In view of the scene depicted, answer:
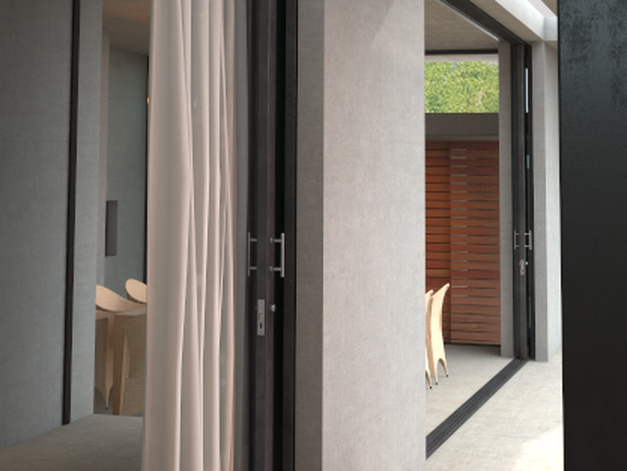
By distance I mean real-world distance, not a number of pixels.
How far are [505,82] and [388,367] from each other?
729cm

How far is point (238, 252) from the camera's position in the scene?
5.97 m

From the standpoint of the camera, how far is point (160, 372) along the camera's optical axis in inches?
211

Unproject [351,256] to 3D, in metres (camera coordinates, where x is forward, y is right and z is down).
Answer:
(6.42, 0.18, 0.09)

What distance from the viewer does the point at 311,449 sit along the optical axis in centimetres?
601

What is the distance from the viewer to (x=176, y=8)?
531 cm

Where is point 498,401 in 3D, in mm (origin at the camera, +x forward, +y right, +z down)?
(11484, 1533, 1350)

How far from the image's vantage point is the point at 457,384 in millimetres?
12155

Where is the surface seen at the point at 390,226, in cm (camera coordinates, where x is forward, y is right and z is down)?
(719, 41, -5)

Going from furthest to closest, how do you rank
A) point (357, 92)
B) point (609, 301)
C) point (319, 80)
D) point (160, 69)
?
point (357, 92) > point (319, 80) > point (160, 69) > point (609, 301)

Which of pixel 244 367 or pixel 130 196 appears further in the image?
pixel 130 196

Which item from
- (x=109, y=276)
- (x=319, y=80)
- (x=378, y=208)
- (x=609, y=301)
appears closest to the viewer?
(x=609, y=301)

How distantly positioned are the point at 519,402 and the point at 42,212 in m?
5.03

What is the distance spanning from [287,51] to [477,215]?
12761 mm

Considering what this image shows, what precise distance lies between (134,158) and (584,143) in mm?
14187

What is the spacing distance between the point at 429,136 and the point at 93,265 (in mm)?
8368

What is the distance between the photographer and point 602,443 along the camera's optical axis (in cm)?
169

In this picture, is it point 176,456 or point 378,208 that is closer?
point 176,456

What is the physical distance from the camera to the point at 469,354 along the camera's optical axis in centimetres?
1420

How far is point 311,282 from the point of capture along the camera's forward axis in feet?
19.6

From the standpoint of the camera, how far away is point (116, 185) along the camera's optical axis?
15176 millimetres

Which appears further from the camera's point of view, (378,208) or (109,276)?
(109,276)

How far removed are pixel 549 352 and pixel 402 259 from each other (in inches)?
273
